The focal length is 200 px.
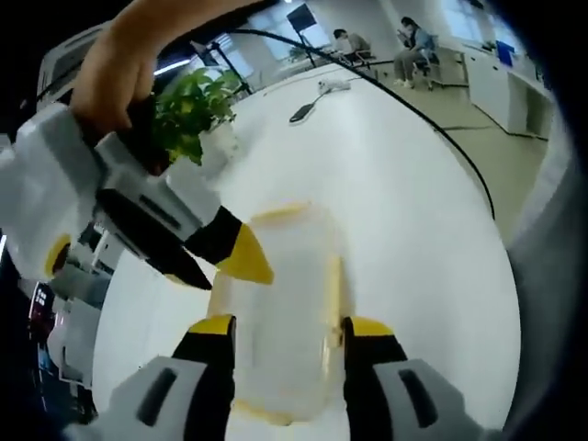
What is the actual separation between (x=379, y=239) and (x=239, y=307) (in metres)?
0.194

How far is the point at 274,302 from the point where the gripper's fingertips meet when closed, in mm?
102

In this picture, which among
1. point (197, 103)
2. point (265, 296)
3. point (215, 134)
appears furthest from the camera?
point (215, 134)

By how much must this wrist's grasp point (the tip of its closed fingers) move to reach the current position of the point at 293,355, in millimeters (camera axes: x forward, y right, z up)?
(46, 4, -82)

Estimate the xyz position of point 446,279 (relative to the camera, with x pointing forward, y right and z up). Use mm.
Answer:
(141, 152, -52)

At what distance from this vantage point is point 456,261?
0.144 meters

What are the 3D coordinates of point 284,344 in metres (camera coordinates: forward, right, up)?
(0.181, -0.008, -0.126)

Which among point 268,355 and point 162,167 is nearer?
point 162,167

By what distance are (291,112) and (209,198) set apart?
622 mm

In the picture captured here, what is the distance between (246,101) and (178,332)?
1523 mm

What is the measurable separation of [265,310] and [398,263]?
6.30 inches

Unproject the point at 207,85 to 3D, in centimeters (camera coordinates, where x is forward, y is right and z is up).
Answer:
(37.7, -22.6, 37.8)

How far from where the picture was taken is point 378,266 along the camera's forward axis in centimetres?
18.6

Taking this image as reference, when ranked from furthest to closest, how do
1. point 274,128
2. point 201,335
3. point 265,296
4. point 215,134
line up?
point 274,128
point 215,134
point 265,296
point 201,335

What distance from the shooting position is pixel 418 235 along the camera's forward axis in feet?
0.596

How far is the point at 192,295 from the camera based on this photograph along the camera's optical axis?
0.934 ft

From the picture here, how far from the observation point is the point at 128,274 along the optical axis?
0.495 m

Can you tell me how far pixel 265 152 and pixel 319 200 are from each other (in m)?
0.257

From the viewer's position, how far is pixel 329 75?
30.38 inches

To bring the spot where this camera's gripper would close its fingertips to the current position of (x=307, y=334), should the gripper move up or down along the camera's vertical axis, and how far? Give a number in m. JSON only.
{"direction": "down", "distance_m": 0.060}

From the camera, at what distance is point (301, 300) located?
204 millimetres

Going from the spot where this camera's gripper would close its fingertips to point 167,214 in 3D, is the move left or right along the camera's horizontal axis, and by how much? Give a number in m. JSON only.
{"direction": "left", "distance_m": 0.054}

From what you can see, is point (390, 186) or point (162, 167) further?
point (390, 186)

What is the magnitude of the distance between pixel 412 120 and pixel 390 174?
18.0 cm

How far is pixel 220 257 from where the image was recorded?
99mm

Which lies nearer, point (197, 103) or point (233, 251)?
point (233, 251)

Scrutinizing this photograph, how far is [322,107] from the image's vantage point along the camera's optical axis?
49.4cm
